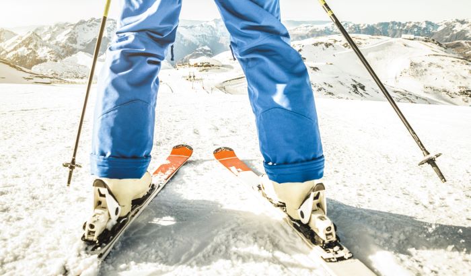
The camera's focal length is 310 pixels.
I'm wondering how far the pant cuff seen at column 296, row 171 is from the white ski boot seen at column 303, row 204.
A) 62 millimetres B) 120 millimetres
B) 120 millimetres
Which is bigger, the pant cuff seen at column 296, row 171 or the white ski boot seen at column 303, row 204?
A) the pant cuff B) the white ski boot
B) the white ski boot
